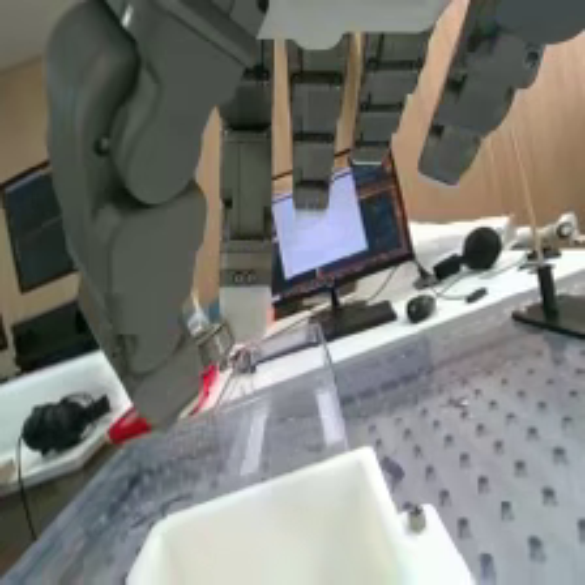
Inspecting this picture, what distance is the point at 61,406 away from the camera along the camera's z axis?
830 millimetres

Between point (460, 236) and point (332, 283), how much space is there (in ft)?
1.45

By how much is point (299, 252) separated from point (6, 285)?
265.2cm

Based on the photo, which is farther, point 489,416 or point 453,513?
point 489,416

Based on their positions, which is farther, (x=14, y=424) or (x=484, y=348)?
(x=14, y=424)

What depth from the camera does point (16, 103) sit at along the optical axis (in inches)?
105.19

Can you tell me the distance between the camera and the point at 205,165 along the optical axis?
2.76 meters

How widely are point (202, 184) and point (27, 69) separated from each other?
1.44 metres

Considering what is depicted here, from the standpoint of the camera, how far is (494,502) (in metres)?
0.20

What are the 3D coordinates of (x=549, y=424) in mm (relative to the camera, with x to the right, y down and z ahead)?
(174, 69, 243)

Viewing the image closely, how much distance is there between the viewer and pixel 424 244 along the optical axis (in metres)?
1.15

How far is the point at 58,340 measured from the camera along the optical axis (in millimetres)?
1107

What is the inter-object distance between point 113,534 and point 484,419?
314mm

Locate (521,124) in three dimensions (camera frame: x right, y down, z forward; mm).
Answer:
(1659, -931, 2620)

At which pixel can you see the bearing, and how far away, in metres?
(413, 518), 0.179 metres

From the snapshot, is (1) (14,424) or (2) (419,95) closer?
(1) (14,424)

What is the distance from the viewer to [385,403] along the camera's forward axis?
0.36 metres

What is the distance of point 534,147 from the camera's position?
263.6 centimetres
